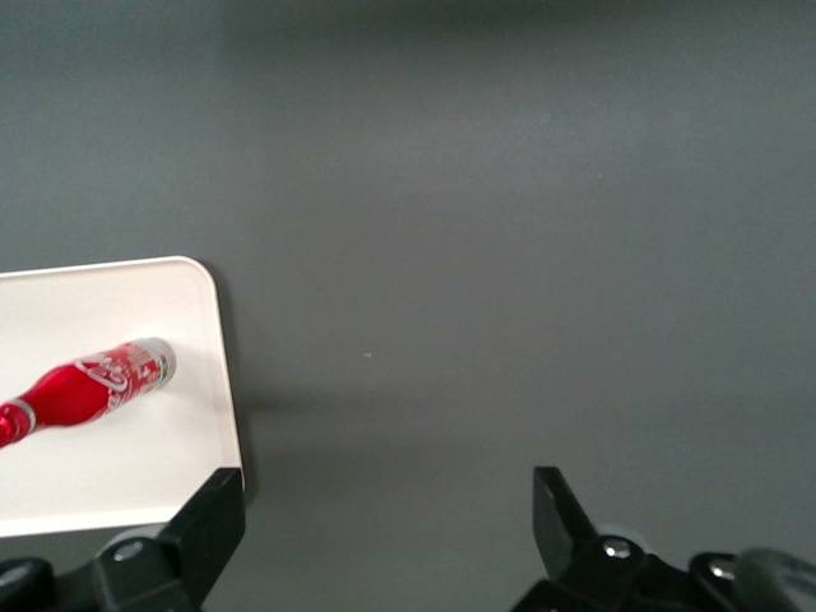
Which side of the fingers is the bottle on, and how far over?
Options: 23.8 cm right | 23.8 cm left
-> 23.8 cm left
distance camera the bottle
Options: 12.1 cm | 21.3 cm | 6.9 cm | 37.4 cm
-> 37.4 cm
